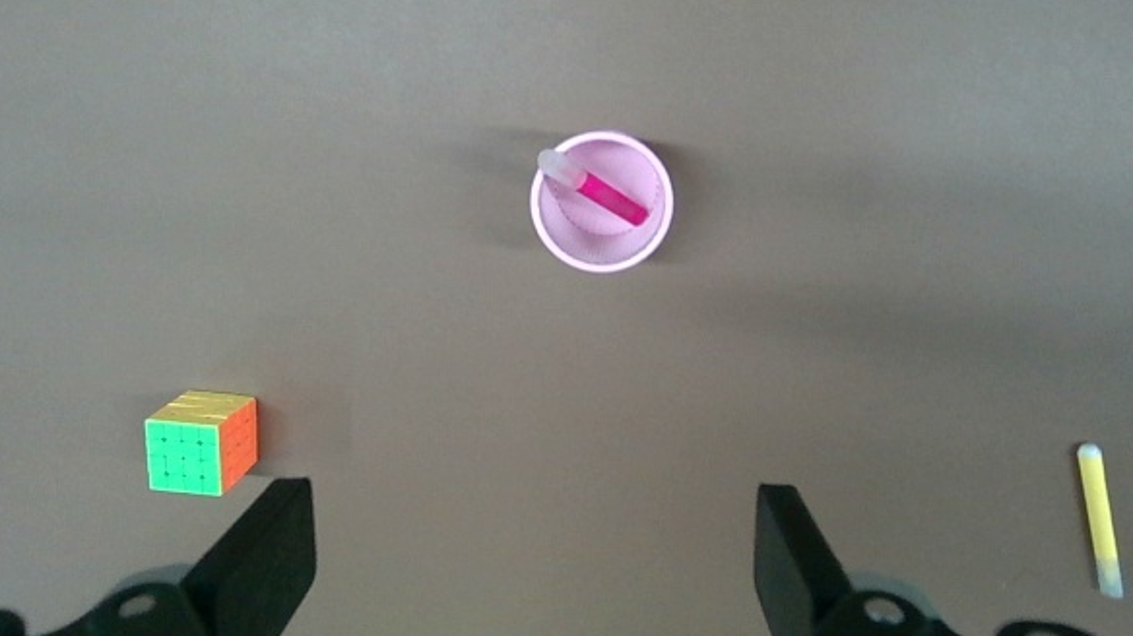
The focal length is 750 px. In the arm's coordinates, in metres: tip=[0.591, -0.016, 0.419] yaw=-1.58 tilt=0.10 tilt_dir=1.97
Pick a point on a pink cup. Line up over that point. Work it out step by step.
Pink cup: pixel (586, 245)
Where the gripper would land: (618, 256)
Error right in the picture ≈ -0.020 m
Error up in the picture ≈ 0.014 m
Picture right, in the arm's axes = (cos(yaw), sin(yaw)) = (cos(-1.58), sin(-1.58)) = (-0.009, -1.000)
Picture up, in the arm's axes = (-sin(yaw), cos(yaw)) = (1.000, -0.009)
Move = error right * picture right + error up * picture up = -0.020 * (-0.009, -1.000) + 0.014 * (1.000, -0.009) = (0.014, 0.020) m
Target = tip + move = (0.591, -0.016) + (0.014, 0.020) = (0.605, 0.004) m
Distance to move = sqrt(0.014^2 + 0.020^2) = 0.024 m
Lined up already (within 0.02 m)? 0.024 >= 0.02, so no
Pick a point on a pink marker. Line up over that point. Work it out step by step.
Pink marker: pixel (557, 167)
Where the gripper would land: (618, 256)
Error right in the picture ≈ -0.032 m
Error up in the picture ≈ 0.071 m
Picture right, in the arm's axes = (cos(yaw), sin(yaw)) = (cos(-1.58), sin(-1.58)) = (-0.009, -1.000)
Picture up, in the arm's axes = (-sin(yaw), cos(yaw)) = (1.000, -0.009)
Move = error right * picture right + error up * picture up = -0.032 * (-0.009, -1.000) + 0.071 * (1.000, -0.009) = (0.071, 0.031) m
Target = tip + move = (0.591, -0.016) + (0.071, 0.031) = (0.662, 0.015) m
Distance to move = sqrt(0.071^2 + 0.031^2) = 0.077 m
Lined up already (within 0.02 m)? 0.077 >= 0.02, so no
